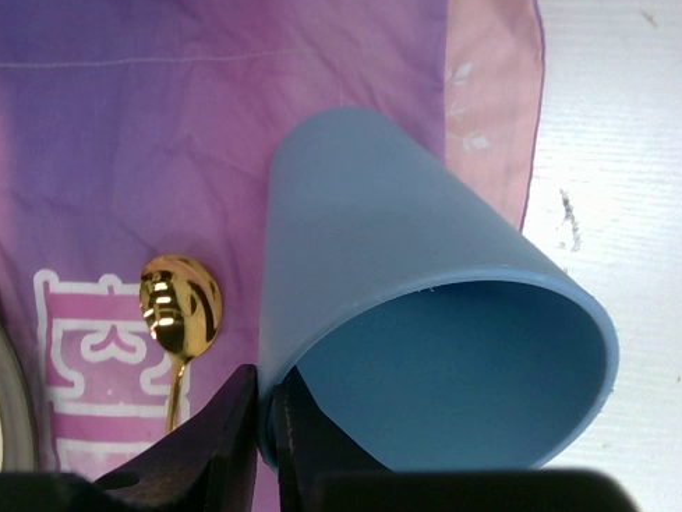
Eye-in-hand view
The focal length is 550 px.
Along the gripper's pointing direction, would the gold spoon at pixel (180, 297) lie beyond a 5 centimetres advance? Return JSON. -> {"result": true}
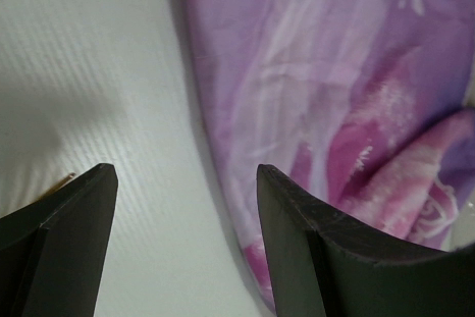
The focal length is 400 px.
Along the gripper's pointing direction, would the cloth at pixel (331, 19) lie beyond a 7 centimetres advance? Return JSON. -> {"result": true}
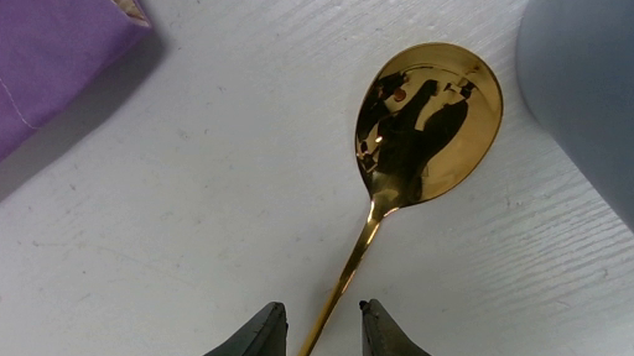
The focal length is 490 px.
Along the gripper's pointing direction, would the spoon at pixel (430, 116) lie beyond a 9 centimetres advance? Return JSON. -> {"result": false}
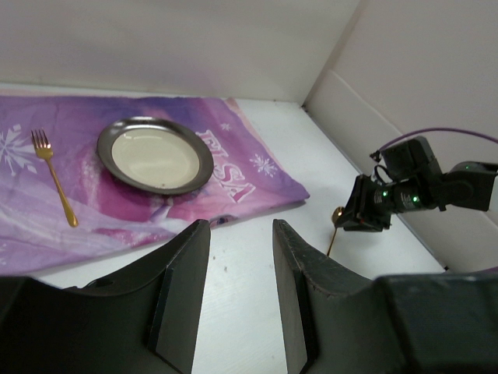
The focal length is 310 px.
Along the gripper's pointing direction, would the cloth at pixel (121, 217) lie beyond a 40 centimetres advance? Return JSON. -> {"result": false}
